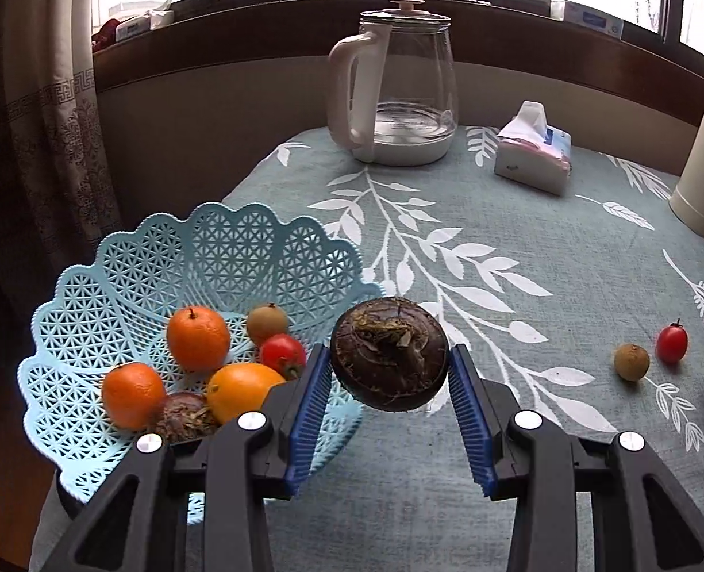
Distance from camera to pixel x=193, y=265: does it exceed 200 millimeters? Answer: Yes
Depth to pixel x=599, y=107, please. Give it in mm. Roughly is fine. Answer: 483 millimeters
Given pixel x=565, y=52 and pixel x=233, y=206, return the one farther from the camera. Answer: Pixel x=565, y=52
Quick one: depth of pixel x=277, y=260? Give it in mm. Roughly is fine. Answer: 246 millimeters
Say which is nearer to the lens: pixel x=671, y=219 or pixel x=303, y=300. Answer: Pixel x=303, y=300
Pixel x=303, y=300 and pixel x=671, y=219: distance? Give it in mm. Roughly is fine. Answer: 490 millimeters
